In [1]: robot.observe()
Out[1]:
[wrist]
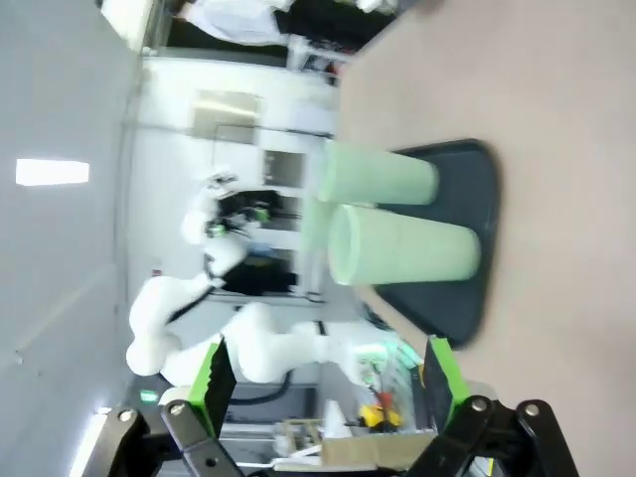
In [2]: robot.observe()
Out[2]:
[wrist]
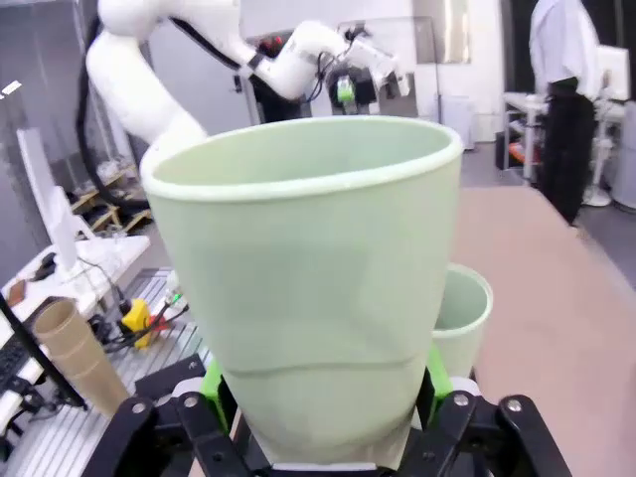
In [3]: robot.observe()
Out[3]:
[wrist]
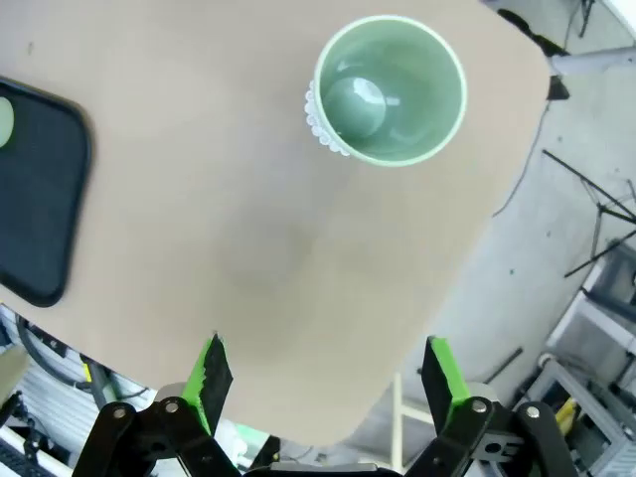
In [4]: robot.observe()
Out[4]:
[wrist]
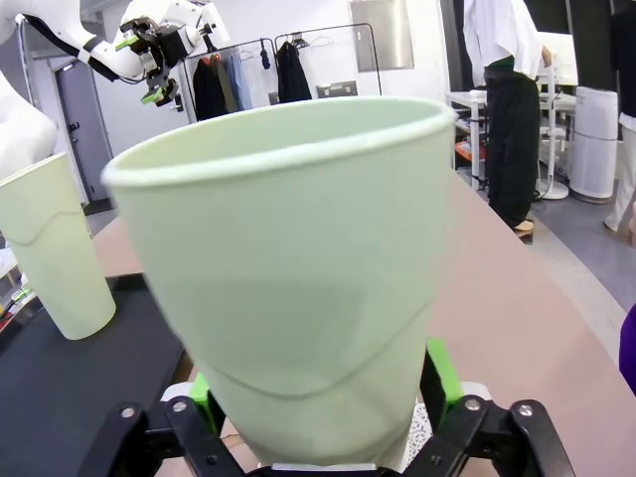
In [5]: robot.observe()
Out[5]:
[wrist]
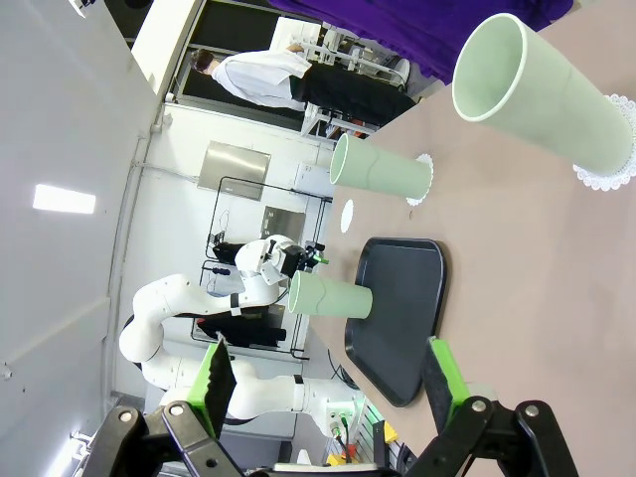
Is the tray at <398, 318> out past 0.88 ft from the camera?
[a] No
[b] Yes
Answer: b
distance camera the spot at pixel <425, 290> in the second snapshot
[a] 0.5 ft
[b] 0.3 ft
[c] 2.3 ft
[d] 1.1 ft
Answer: b
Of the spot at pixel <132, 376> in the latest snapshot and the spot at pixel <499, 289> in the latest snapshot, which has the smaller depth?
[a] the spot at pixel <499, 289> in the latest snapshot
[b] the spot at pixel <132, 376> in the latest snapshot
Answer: a
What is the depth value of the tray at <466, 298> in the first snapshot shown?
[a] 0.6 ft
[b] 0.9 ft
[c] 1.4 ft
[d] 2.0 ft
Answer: c
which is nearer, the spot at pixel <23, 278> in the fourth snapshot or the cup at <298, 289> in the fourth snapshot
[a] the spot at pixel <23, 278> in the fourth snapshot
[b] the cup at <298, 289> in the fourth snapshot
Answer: b
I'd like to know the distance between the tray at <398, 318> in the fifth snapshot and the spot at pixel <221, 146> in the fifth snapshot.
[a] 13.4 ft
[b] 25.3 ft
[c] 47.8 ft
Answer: a
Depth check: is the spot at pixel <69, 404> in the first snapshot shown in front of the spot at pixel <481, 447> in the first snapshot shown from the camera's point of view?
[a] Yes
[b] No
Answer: b
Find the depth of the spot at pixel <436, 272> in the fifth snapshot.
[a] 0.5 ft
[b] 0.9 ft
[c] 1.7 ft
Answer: c
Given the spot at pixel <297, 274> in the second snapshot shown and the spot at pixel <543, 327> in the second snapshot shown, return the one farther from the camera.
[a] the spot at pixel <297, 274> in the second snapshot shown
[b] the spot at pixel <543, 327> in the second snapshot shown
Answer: b
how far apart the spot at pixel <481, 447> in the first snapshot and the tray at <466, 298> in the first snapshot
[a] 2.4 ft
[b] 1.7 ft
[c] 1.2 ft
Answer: c
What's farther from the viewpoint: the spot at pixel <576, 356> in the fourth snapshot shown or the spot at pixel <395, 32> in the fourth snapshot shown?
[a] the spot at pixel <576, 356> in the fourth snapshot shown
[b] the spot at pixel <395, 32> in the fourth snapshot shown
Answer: b
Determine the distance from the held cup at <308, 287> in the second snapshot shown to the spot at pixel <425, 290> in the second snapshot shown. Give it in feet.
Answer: 0.1 ft.
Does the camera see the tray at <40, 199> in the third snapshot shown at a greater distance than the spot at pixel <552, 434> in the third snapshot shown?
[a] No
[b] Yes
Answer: b
